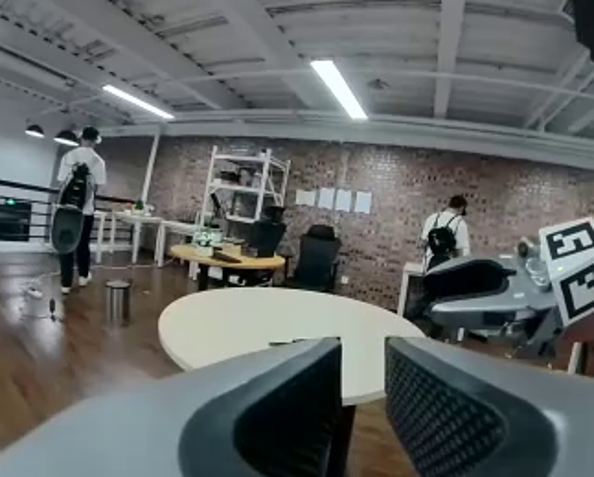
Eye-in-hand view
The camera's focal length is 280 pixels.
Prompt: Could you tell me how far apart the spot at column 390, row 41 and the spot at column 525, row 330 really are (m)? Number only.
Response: 2.21

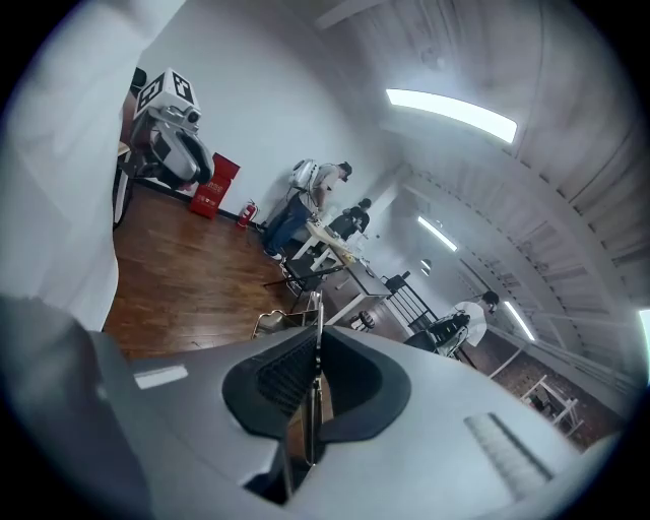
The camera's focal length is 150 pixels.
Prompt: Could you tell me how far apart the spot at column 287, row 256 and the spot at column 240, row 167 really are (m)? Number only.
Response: 1.30

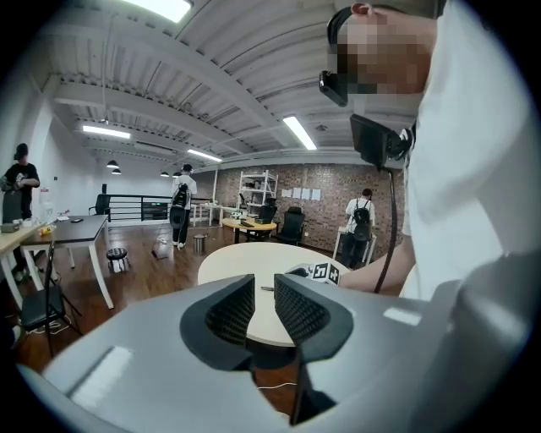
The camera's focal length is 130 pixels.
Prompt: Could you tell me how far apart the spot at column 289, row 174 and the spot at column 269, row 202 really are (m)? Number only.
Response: 1.06

